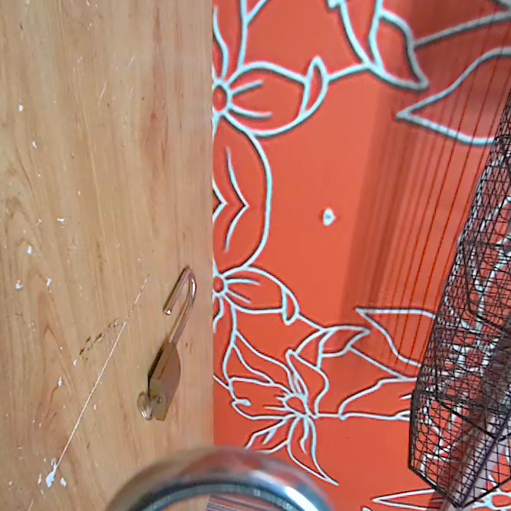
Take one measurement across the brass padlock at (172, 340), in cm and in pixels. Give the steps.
Actual size ≈ 15.5 cm
Edge pixels: (150, 419), (192, 272)
Size in the image = sqrt((192 - 150)^2 + (419 - 272)^2) = 153 px
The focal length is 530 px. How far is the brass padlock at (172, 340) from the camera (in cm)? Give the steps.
Depth = focal length * actual size / size in the image = 530 * 15.5 / 153 = 53.7 cm
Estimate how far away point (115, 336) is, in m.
0.398
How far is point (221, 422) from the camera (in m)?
0.877
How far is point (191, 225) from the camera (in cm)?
53.9
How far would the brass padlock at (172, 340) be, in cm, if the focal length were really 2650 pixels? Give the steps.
Depth = focal length * actual size / size in the image = 2650 * 15.5 / 153 = 268.5 cm
